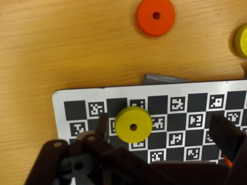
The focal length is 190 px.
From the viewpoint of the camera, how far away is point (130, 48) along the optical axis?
0.191 metres

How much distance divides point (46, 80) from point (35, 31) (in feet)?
0.158

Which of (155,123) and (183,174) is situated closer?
(183,174)

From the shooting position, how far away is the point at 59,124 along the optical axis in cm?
18.4

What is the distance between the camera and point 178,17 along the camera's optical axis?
0.187 metres

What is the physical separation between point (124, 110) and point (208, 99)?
0.276 ft

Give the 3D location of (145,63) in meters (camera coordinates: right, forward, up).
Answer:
(0.023, 0.195, 0.030)

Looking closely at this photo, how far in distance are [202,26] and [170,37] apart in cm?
3.4

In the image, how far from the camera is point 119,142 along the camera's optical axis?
19.5 cm

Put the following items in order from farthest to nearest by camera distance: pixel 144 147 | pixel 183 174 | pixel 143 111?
pixel 144 147 > pixel 143 111 > pixel 183 174

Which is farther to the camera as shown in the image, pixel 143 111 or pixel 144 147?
pixel 144 147

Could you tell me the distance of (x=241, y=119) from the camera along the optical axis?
197 mm

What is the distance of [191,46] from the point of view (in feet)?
0.638

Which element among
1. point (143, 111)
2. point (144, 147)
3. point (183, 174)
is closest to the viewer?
point (183, 174)

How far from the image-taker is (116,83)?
0.649 ft

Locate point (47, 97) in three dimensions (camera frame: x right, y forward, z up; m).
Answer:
(-0.078, 0.196, -0.005)

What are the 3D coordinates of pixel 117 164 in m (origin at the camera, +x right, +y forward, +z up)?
(-0.003, 0.085, -0.033)

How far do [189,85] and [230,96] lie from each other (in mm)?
45

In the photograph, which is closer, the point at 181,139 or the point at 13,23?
the point at 13,23

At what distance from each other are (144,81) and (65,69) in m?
0.080

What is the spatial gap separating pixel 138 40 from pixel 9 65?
128 millimetres

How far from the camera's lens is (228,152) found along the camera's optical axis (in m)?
0.131

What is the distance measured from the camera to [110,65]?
0.633ft
